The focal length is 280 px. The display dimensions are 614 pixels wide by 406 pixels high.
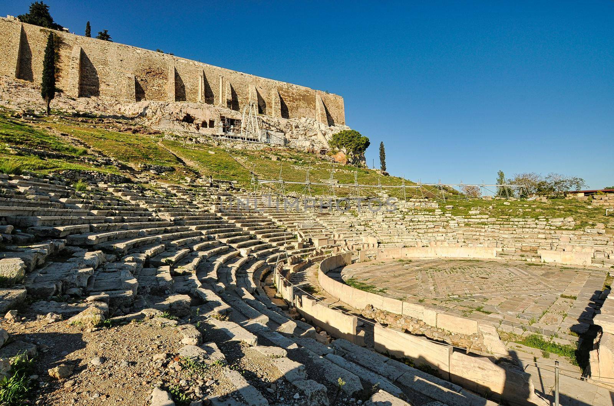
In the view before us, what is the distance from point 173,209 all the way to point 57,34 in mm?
50094

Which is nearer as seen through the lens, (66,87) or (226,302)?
(226,302)

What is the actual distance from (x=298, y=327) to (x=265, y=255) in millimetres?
7422

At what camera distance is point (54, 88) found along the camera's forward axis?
3669 centimetres

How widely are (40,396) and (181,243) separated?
27.2 ft

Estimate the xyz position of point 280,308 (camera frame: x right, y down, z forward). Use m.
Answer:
(-0.75, 3.01, 7.94)

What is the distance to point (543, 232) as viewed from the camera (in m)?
17.3

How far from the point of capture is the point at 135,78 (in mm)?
47938

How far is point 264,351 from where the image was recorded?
11.6 feet

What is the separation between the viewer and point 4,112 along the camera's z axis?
1125 inches

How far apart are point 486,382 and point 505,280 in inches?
285

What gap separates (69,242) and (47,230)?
503mm

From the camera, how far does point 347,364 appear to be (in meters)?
4.05

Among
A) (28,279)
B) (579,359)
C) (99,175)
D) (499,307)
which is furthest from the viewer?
(99,175)

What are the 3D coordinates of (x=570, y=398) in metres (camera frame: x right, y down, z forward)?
(3.92, 2.92, 4.14)

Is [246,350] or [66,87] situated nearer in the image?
[246,350]

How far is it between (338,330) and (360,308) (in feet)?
6.04

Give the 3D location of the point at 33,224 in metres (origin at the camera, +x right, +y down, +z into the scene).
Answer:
(-6.31, 0.50, 6.43)

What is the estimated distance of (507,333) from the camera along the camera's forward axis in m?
6.17

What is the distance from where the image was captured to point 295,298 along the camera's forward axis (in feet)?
27.6

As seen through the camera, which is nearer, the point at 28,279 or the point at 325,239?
the point at 28,279

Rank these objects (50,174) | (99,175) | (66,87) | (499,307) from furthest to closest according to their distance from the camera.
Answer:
(66,87) → (99,175) → (50,174) → (499,307)

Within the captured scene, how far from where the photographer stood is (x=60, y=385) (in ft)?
7.88
